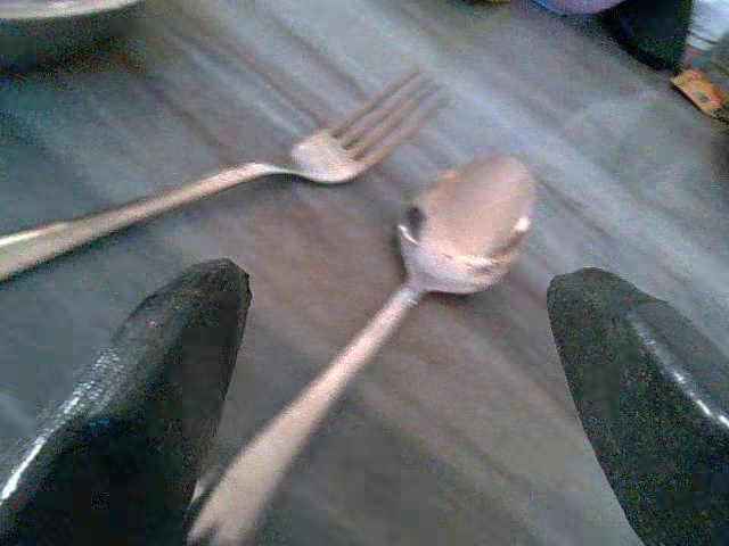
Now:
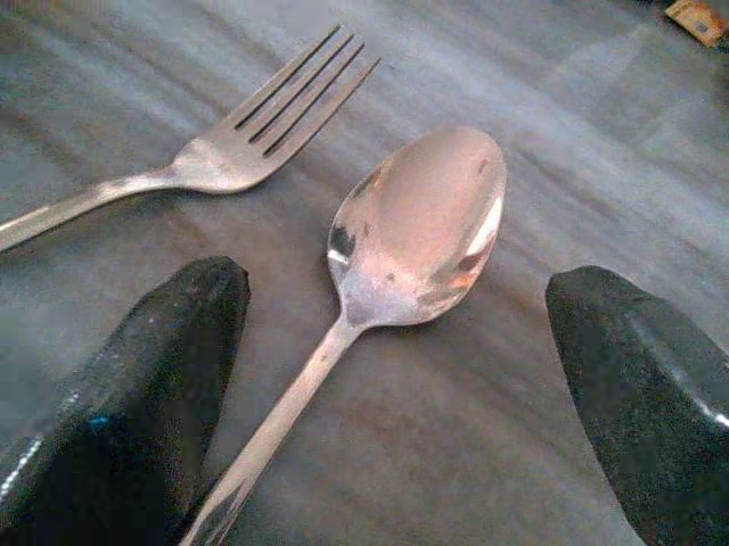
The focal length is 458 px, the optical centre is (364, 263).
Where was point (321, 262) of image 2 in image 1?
[394, 241]
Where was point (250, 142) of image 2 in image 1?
[344, 149]
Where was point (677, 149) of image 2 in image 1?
[671, 198]
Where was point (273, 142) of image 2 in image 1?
[362, 151]
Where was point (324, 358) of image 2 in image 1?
[392, 309]
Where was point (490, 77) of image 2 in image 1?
[521, 121]
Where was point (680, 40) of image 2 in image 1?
[683, 107]
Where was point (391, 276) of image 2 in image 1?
[447, 257]
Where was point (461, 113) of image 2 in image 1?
[498, 146]
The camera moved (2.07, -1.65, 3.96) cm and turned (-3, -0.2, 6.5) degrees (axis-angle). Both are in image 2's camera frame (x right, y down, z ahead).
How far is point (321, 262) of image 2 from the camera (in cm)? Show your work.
Same point in image 1: (394, 241)
Lens distortion: small
Corrected for the turn = (394, 241) rotated by (3, 0.2, -6.5) degrees = (392, 214)
Shift in x = 392 - 321 = 71 px
Pixels from centre = 392 - 364 = 28 px
Depth = (focal length × move right - pixels from centre × move ahead) / shift = (458 × 2.07 - 28 × 3.96) / 71 = (948.06 - 110.88) / 71 = 837.18 / 71 = 11.8 cm
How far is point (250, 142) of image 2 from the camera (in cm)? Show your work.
Same point in image 1: (344, 149)
Lens distortion: small
Corrected for the turn = (344, 149) rotated by (3, 0.2, -6.5) degrees = (331, 126)
Shift in x = 331 - 250 = 81 px
Pixels from centre = 331 - 364 = -33 px
Depth = (focal length × move right - pixels from centre × move ahead) / shift = (458 × 2.07 - (-33) × 3.96) / 81 = (948.06 - (-130.68)) / 81 = 1078.74 / 81 = 13.3 cm
